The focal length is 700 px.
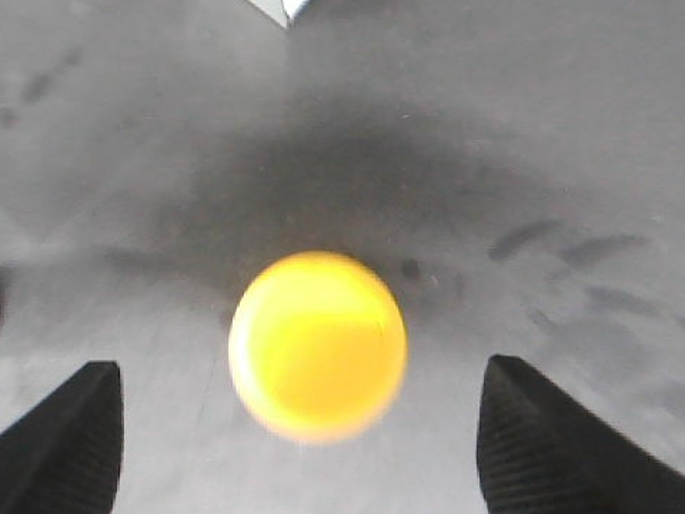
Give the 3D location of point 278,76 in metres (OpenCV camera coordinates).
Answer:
(-0.021, -0.061, 0.236)

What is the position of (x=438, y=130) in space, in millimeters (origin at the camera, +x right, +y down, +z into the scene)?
(32, -42, 237)

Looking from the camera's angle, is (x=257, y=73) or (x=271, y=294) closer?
(x=271, y=294)

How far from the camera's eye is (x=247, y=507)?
0.749ft

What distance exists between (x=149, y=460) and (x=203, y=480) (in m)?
0.019

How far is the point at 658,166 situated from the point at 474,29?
75 mm

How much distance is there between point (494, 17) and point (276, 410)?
0.514 feet

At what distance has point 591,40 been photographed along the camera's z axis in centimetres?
24.1

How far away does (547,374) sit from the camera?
234 millimetres

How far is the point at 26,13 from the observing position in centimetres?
23.5

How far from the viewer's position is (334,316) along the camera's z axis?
157mm

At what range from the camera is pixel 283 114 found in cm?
23.6

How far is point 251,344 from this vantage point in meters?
0.157

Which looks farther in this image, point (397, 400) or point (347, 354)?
point (397, 400)

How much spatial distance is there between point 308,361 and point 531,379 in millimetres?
59

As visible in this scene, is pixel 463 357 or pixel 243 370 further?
pixel 463 357

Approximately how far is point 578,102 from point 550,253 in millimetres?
52

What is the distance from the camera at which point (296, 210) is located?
234 millimetres

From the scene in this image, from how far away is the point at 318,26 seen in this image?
0.238m

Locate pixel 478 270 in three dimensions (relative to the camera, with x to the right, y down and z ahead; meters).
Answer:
(0.045, 0.004, 0.235)
